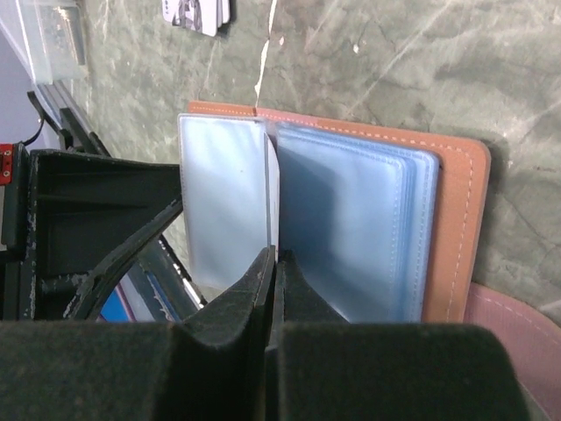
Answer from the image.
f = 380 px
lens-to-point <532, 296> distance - 3.7 inches.
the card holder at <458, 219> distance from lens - 4.0 inches.
